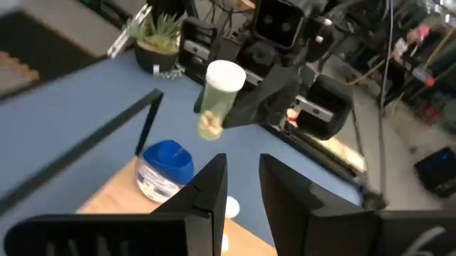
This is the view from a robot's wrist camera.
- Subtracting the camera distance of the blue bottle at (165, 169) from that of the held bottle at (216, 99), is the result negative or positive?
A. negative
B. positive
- A.
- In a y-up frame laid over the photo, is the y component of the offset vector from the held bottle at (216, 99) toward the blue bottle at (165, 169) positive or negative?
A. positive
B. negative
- B.
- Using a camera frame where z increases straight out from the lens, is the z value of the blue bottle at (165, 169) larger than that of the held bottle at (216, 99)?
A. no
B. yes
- B.
